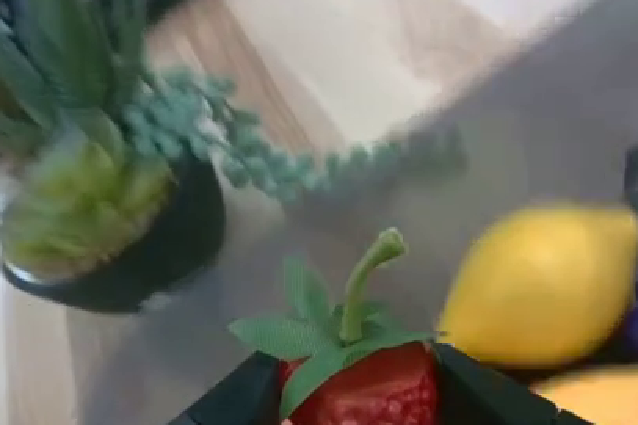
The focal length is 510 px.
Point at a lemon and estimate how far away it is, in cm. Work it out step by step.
Location: (540, 298)
Edges: (524, 368), (555, 206)
Size in pixels = √((555 - 524)² + (368 - 206)²) = 165 px
Physical size ≈ 4.6 cm
Distance from the camera = focal length × physical size / size in pixels = 510 × 4.6 / 165 = 14.2 cm
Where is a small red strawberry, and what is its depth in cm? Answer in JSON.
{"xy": [358, 405], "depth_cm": 8.7}
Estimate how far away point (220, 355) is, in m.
0.22
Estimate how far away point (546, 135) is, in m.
0.20
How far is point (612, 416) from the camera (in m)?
0.12
